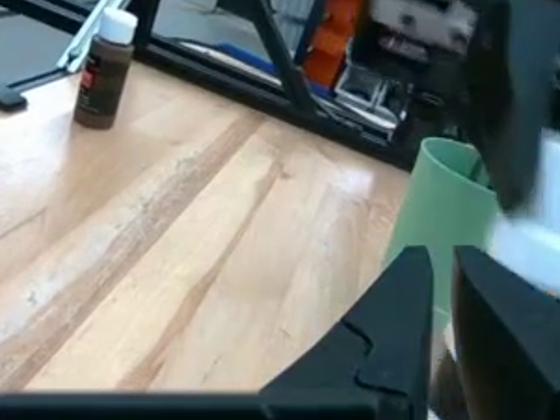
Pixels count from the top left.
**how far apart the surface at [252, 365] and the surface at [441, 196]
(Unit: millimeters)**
approximately 153 mm

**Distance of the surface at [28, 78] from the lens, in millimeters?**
approximately 586 mm

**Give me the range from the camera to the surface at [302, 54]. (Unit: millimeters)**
approximately 2728 mm

